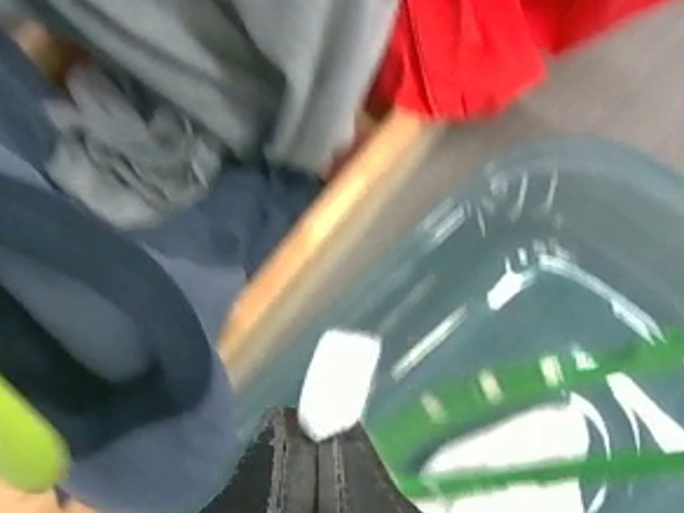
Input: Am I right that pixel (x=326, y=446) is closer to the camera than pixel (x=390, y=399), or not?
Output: Yes.
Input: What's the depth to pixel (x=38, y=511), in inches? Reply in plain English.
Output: Pixel (x=38, y=511) has a depth from the camera of 20.0 inches.
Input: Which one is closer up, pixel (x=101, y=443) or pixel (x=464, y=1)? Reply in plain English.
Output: The nearer to the camera, of pixel (x=101, y=443) and pixel (x=464, y=1), is pixel (x=101, y=443).
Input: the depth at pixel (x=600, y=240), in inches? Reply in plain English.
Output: From the viewpoint of this photo, pixel (x=600, y=240) is 21.1 inches away.
